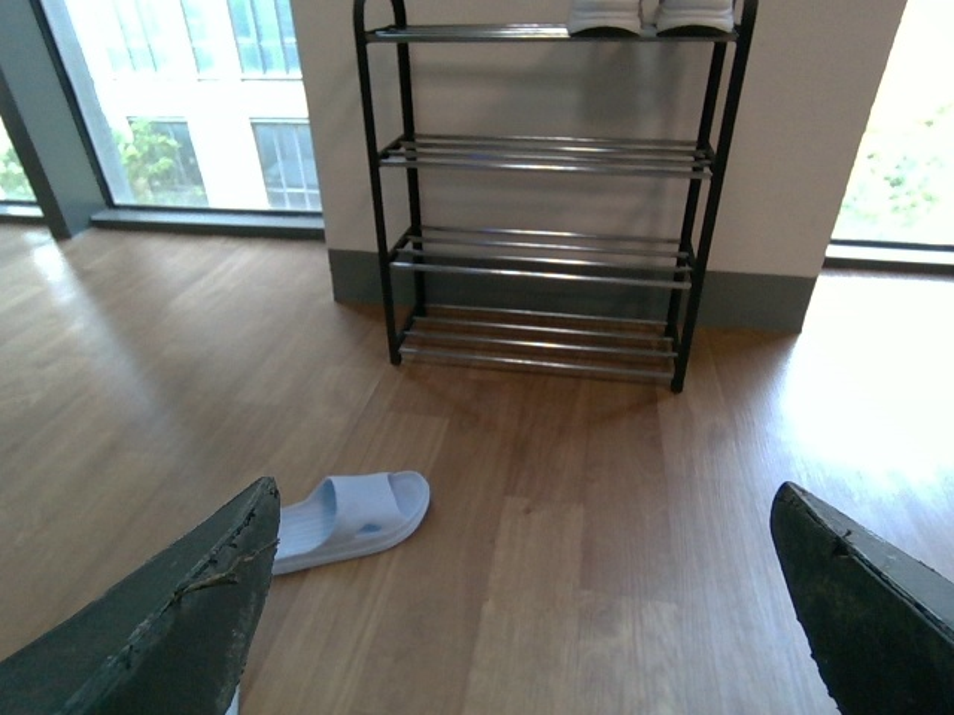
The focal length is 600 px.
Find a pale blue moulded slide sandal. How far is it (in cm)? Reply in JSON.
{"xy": [352, 517], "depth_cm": 73.2}
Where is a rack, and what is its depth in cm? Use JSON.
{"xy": [611, 346], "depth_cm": 113.4}
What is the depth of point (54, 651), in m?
0.06
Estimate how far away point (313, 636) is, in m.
0.63
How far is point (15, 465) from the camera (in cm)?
85.9
